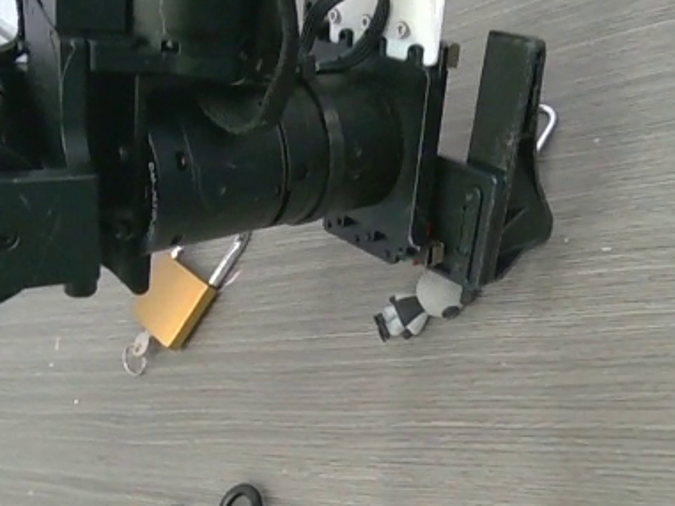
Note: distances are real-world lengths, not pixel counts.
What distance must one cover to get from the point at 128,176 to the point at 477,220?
0.436 ft

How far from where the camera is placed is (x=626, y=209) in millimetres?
299

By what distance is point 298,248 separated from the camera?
406 mm

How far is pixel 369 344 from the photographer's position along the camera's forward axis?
14.23 inches

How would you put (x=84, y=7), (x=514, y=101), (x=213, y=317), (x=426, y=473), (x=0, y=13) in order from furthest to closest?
(x=0, y=13) → (x=213, y=317) → (x=426, y=473) → (x=514, y=101) → (x=84, y=7)

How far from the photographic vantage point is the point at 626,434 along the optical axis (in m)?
0.28

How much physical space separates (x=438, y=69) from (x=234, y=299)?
21.6cm

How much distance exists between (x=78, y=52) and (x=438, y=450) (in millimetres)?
228

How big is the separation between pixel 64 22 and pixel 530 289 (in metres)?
0.22

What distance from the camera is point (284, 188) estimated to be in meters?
0.25

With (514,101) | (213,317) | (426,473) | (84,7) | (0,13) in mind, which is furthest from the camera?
(0,13)

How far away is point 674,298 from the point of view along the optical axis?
0.28 meters

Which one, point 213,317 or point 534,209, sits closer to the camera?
point 534,209

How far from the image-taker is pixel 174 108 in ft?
0.74

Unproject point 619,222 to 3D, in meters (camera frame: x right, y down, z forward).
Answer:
(0.124, -0.014, 0.299)

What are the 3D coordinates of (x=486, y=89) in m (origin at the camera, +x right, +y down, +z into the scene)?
(0.057, -0.062, 0.268)

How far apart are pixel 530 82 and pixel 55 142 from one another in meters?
0.16

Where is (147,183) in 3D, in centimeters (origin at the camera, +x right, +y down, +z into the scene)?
(-5.9, -2.1, 22.3)

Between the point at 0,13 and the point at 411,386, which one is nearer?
the point at 411,386

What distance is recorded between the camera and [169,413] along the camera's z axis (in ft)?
1.43

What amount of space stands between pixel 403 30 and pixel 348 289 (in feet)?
0.52

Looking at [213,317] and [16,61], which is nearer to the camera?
[16,61]

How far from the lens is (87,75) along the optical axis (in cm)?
20.2
